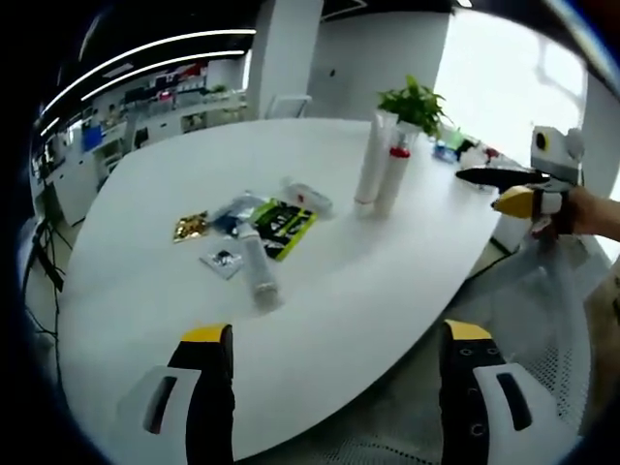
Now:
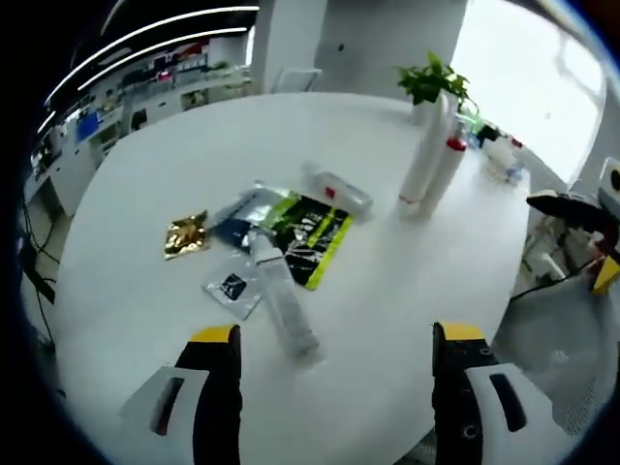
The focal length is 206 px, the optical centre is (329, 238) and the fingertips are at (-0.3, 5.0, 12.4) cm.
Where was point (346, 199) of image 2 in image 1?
[311, 202]
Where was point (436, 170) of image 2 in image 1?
[384, 176]
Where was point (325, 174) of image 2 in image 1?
[297, 185]
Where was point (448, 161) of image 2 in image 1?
[394, 167]
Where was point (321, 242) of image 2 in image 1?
[290, 232]
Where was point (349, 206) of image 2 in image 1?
[314, 207]
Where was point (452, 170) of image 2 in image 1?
[400, 175]
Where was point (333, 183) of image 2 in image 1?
[303, 191]
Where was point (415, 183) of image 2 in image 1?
[365, 187]
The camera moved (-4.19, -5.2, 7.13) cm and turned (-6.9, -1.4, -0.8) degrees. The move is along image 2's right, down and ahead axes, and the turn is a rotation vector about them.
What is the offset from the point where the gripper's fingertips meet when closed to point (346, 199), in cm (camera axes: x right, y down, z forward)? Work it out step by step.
In image 1: (311, 202)
Lens distortion: small
With the camera's turn undone = (311, 202) rotated by (6.9, 1.4, 0.8) degrees = (316, 176)
Shift in x = 316 - 346 = -30 px
Pixels from centre = 316 - 329 = -13 px
Depth = (focal length * move right - pixels from centre * move ahead) / shift = (206 * (-4.19) - (-13) * 7.13) / (-30) = (-863.14 - (-92.69)) / (-30) = -770.45 / (-30) = 25.7 cm
Right of the camera = (x - centre x) * depth / focal length = (346 - 329) * 25.7 / 206 = 2.1 cm
Down from the camera = (y - centre y) * depth / focal length = (199 - 238) * 25.7 / 206 = -4.9 cm
Offset = (right, down, depth) - fingertips = (2.1, -4.9, 25.7) - (-0.3, 5.0, 12.4) = (2.4, -9.9, 13.3) cm
Would closing now pinch that exact spot? no
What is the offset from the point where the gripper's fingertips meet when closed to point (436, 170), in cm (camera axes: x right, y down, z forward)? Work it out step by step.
In image 1: (384, 176)
Lens distortion: too large to triangulate
Depth ≈ 24.3 cm
Right of the camera ≈ 14.5 cm
Down from the camera ≈ -9.2 cm
Offset = (right, down, depth) - fingertips = (14.5, -9.2, 24.3) - (-0.3, 5.0, 12.4) = (14.8, -14.2, 11.9) cm
Would closing now pinch that exact spot? no
